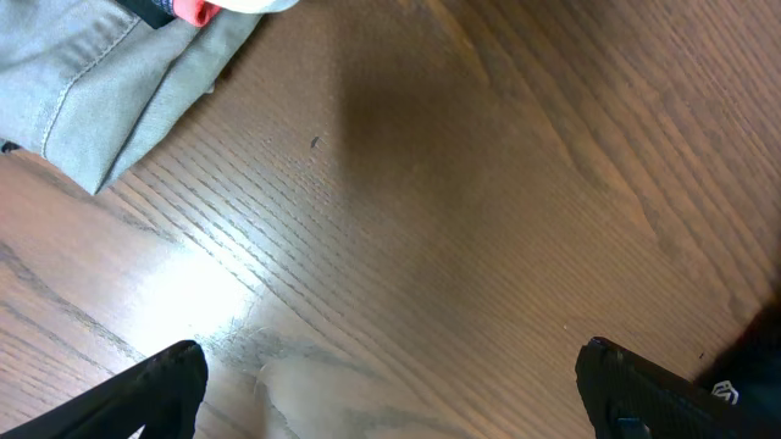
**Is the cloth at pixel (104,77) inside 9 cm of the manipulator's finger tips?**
no

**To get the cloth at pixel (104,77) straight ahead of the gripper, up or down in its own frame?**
up

